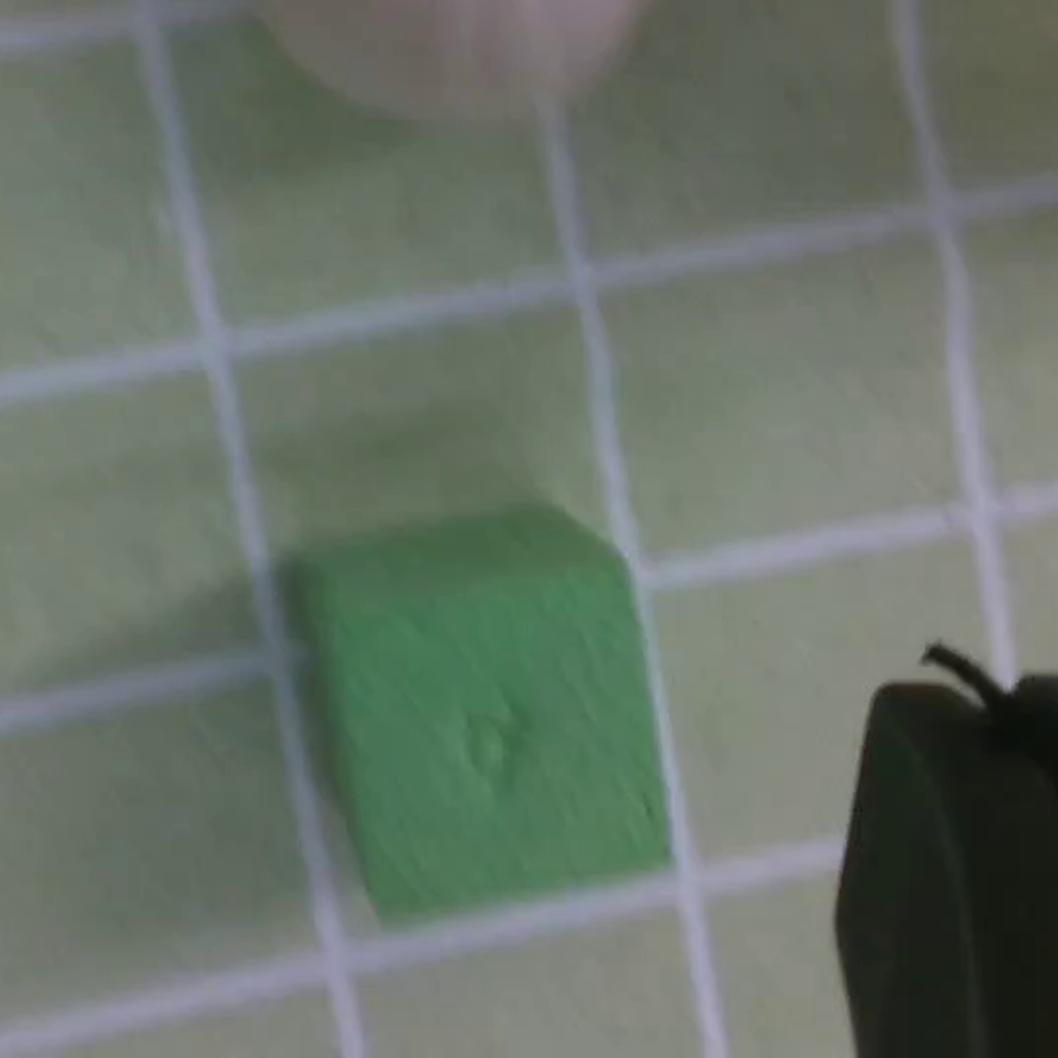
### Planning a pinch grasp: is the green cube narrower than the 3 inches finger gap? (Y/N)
Y

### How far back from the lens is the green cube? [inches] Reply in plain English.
7.6 inches.

